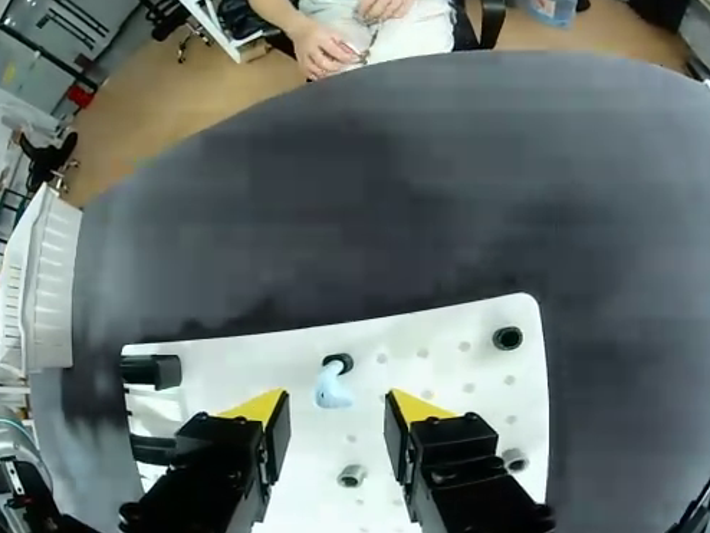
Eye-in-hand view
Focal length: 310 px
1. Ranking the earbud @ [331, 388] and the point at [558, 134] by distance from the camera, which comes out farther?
point at [558, 134]
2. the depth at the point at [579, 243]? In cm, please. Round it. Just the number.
13
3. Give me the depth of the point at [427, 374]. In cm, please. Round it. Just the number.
13
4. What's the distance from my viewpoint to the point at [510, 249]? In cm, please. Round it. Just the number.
14
